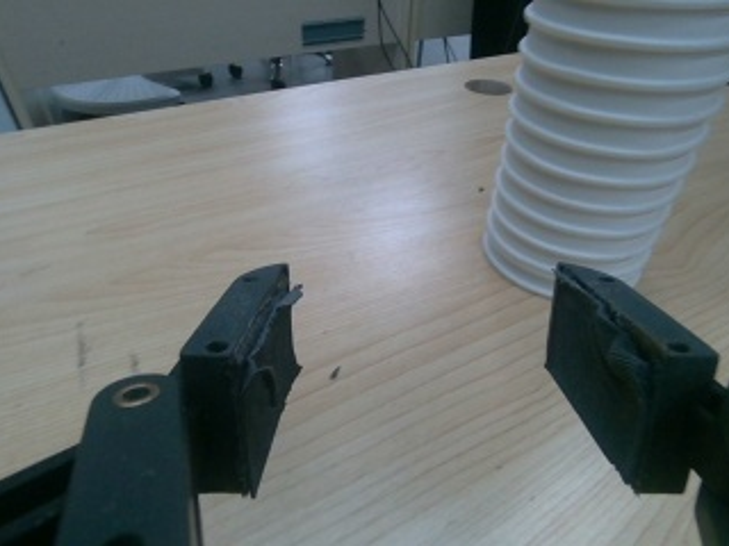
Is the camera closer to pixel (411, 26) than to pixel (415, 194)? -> Nope.
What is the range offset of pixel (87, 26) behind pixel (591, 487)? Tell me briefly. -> 1047 mm more distance.
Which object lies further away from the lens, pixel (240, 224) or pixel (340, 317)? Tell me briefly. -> Pixel (240, 224) is further away.
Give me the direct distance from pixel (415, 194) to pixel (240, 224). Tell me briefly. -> It comes to 117 mm.
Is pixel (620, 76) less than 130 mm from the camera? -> Nope.
